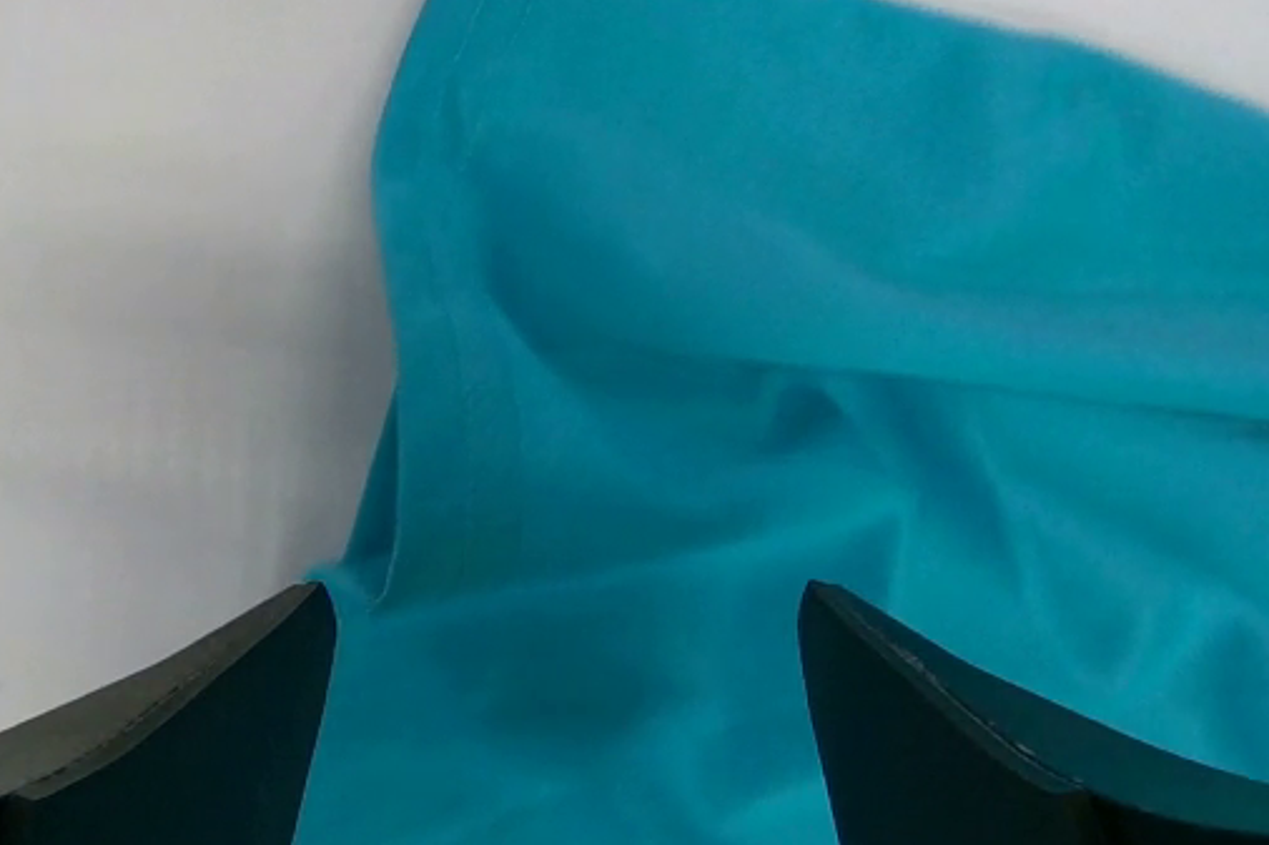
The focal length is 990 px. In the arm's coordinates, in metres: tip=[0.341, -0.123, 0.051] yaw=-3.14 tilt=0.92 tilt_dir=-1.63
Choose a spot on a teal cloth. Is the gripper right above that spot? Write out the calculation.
Teal cloth: at (793, 279)
Spot straight below the gripper: (548, 592)
Offset right in the image ≈ 0.047 m
Offset up in the image ≈ 0.059 m
Image right, in the arm's axes = (cos(yaw), sin(yaw)) = (cos(-3.14), sin(-3.14)) = (-1.000, -0.002)
Image up, in the arm's axes = (-sin(yaw), cos(yaw)) = (0.002, -1.000)
Move = offset right × image right + offset up × image up = 0.047 × (-1.000, -0.002) + 0.059 × (0.002, -1.000) = (-0.047, -0.059) m
New position = tip + move = (0.341, -0.123) + (-0.047, -0.059) = (0.294, -0.182) m
Length of the move = √((-0.047)² + (-0.059)²) = 0.075 m
Lined up (within 0.02 m)? 0.075 ≥ 0.02, so no
